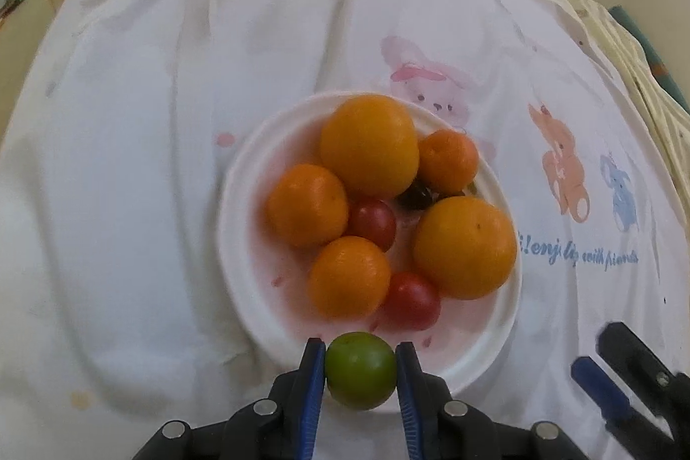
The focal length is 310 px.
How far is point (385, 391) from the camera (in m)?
0.110
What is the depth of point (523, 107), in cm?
25.5
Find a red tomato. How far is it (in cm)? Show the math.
Position in the image: (413, 299)
Opposite edges: (405, 328), (421, 276)
Span in the image = sqrt((421 - 405)^2 + (328 - 276)^2) = 54 px
True span ≈ 3.0 cm
Distance from the camera = focal length * true span / span in the image = 310 * 3.0 / 54 = 17.2 cm
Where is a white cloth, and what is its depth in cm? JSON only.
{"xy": [108, 331], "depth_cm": 11.0}
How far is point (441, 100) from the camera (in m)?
0.218
